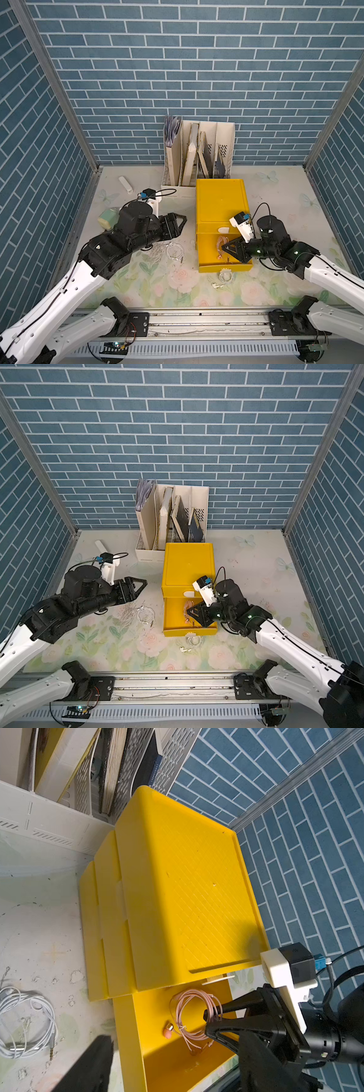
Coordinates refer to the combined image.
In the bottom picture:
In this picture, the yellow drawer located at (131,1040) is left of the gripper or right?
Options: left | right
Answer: left
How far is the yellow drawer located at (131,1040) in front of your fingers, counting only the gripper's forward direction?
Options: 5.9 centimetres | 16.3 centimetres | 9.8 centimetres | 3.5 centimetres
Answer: 9.8 centimetres
